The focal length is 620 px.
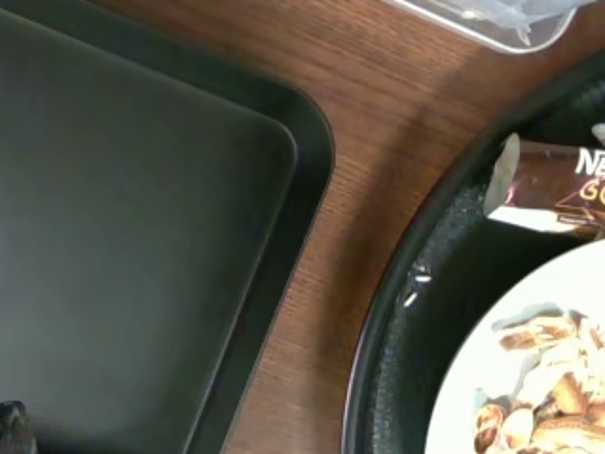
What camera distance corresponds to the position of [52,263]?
0.25m

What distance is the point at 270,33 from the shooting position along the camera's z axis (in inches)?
9.78

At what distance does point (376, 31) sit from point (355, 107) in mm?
32

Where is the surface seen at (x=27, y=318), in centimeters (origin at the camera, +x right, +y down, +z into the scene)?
(-10.7, 3.6, 24.8)

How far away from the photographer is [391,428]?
0.851ft

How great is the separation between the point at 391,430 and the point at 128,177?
0.492ft

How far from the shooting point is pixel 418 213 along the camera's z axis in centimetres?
24.3

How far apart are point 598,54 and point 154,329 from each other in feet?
0.70

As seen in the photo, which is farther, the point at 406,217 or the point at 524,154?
the point at 406,217

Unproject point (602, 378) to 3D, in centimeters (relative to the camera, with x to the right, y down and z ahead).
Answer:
(13.0, 6.6, 25.9)

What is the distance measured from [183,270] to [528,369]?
0.15m

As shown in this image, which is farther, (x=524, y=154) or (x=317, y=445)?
(x=317, y=445)

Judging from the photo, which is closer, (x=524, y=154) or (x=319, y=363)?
(x=524, y=154)

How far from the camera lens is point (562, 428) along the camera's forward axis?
252mm

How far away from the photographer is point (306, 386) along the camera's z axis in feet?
0.86

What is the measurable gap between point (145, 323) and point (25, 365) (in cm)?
4.9

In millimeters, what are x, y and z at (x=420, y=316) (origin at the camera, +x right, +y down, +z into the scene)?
(50, 37, 258)

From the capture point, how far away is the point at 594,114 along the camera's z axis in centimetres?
25.7

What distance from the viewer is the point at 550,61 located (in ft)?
0.85

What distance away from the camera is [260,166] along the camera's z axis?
0.820ft

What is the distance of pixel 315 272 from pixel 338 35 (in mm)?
98
